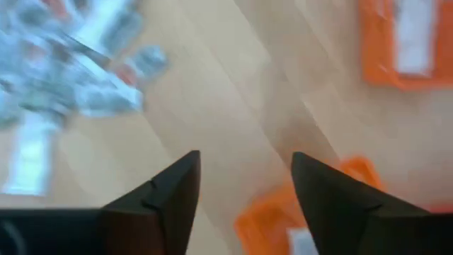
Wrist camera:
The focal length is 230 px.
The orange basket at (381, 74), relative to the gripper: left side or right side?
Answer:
It's right for the orange basket at (381, 74).
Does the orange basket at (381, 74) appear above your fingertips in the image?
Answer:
Yes.
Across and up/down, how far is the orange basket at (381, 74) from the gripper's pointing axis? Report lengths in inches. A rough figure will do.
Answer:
The gripper should go 5 inches right and 1 inch up.
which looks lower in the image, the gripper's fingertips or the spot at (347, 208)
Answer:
The spot at (347, 208) is lower in the image.
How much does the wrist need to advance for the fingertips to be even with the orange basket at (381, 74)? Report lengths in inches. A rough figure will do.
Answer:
Estimated 5 inches.
